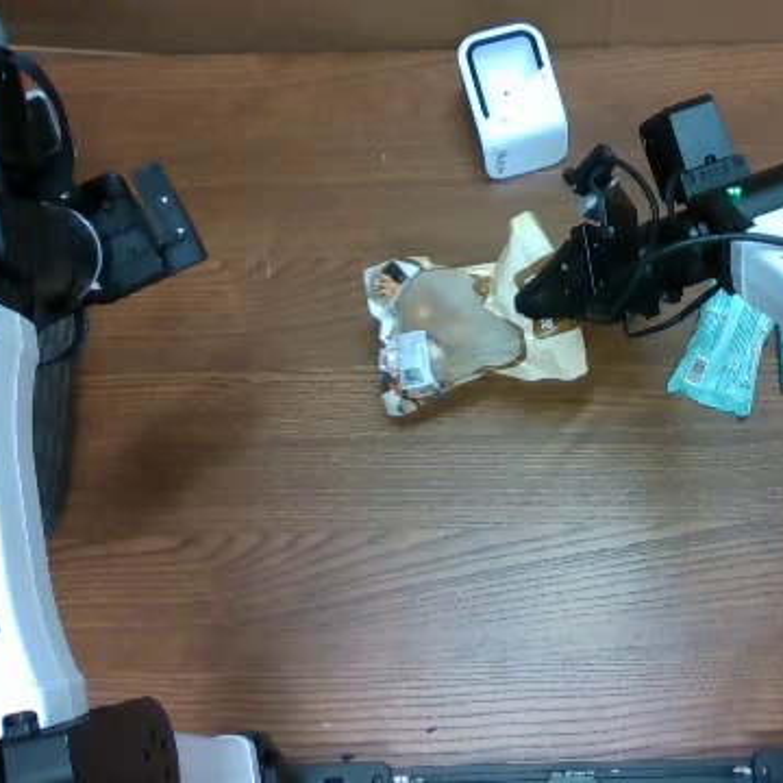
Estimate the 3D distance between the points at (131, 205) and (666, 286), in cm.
38.3
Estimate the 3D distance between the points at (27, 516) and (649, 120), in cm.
49.8
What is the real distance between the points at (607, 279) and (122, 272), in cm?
35.3
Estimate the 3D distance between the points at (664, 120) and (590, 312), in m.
0.151
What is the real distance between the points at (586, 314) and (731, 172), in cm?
15.1
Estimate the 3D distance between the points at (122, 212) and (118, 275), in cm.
3.8
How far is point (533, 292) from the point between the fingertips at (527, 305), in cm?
1.7
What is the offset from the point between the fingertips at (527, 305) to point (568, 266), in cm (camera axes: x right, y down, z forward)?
3.4, -2.9, -3.3
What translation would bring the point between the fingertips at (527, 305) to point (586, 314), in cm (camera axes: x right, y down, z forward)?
4.5, 1.4, -8.5
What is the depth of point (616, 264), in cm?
76.6
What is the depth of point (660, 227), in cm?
75.0
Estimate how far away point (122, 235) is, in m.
0.594
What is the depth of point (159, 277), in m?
0.608
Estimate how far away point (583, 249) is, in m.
0.757
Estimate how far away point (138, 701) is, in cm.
45.4
